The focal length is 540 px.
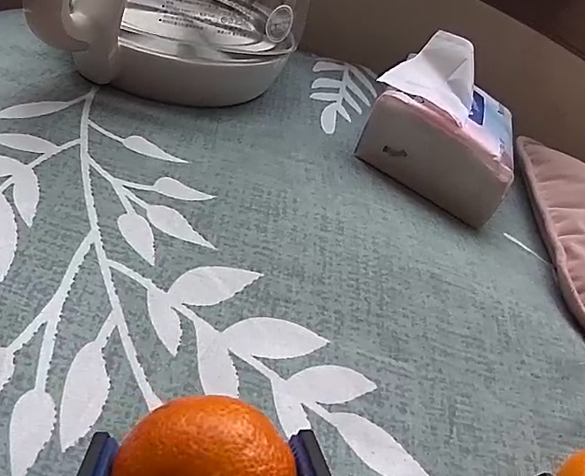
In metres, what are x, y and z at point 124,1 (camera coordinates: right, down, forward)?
(-0.085, -0.131, 0.262)

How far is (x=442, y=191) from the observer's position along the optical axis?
31.4 cm

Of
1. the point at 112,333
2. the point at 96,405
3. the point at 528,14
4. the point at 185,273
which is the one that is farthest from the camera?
the point at 528,14

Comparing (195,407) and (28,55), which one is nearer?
(195,407)

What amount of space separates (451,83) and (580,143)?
0.930 ft

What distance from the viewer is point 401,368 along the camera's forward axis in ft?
0.658

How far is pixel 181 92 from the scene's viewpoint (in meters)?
0.301

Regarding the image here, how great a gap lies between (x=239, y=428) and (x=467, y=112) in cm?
27.7

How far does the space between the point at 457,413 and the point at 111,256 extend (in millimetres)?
145

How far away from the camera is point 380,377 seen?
0.633ft

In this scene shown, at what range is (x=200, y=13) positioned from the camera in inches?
12.01

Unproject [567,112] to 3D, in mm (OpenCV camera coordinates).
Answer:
(302, -142, 520)

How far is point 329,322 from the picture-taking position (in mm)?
205

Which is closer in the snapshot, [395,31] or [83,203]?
[83,203]

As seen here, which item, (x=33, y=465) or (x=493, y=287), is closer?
(x=33, y=465)

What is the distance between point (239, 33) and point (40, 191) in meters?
0.171

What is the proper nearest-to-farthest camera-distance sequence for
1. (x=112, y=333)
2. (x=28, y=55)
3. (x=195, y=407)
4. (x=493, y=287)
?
1. (x=195, y=407)
2. (x=112, y=333)
3. (x=493, y=287)
4. (x=28, y=55)

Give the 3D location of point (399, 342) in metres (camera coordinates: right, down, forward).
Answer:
(0.043, 0.041, 0.210)

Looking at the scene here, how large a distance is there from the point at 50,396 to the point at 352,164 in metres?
0.222

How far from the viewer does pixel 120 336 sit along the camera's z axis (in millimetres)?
165

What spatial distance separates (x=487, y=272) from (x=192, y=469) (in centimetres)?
22.1

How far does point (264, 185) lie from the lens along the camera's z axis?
0.845 ft

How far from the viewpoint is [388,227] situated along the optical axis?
0.268 m
